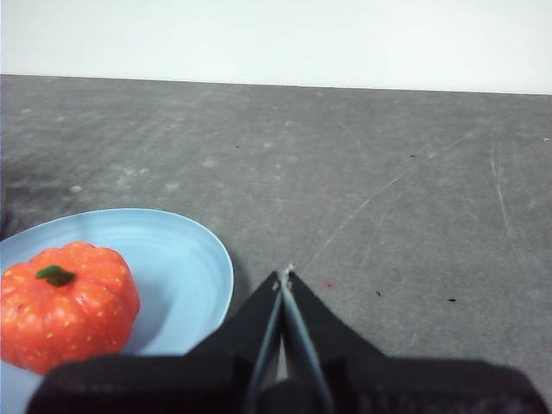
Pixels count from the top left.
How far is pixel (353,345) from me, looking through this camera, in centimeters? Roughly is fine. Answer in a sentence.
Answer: Looking through the camera, pixel (353,345) is about 8 centimeters away.
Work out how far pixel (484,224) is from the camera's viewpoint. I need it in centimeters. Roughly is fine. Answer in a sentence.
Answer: Pixel (484,224) is at a depth of 36 centimeters.
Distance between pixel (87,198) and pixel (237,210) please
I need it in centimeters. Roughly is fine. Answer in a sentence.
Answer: Going straight from pixel (87,198) to pixel (237,210) covers 16 centimeters.
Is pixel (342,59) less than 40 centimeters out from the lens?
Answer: Nope.
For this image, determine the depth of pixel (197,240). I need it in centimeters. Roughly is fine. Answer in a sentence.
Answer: From the lens, pixel (197,240) is about 32 centimeters away.
